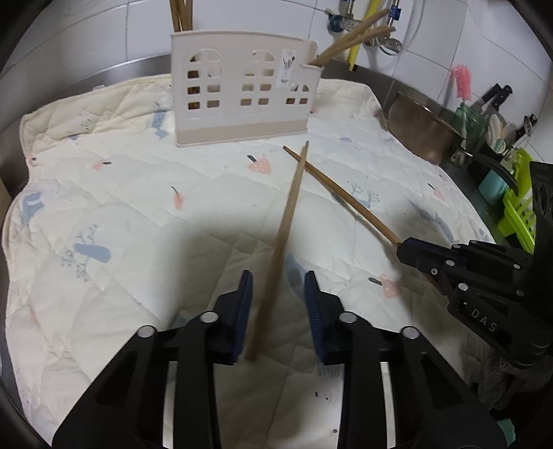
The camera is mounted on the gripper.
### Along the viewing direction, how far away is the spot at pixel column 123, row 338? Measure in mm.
97 mm

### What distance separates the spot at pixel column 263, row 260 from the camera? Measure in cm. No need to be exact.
15 cm

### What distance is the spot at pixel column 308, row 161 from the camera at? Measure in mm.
248 mm

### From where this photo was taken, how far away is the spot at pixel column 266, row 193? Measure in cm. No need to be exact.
20 cm

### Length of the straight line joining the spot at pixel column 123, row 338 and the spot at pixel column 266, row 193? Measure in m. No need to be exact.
0.17 m

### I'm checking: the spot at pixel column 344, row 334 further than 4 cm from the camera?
Yep

